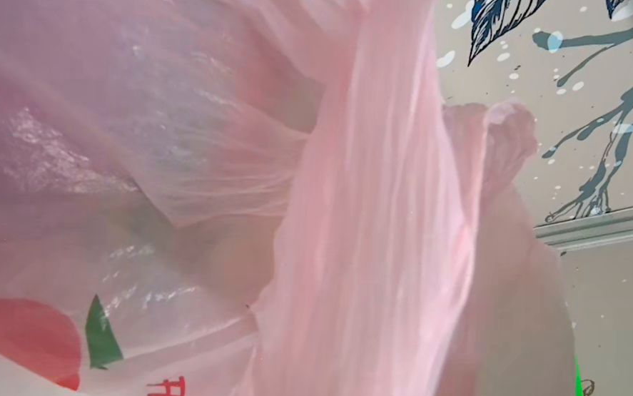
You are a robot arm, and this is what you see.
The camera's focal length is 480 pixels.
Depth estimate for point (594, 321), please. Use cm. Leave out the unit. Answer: 86.9
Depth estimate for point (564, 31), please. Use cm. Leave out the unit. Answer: 67.1
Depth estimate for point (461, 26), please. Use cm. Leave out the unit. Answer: 66.9
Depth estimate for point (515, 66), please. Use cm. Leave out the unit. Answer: 71.5
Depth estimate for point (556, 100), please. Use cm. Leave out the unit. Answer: 75.4
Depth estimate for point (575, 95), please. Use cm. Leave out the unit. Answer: 74.5
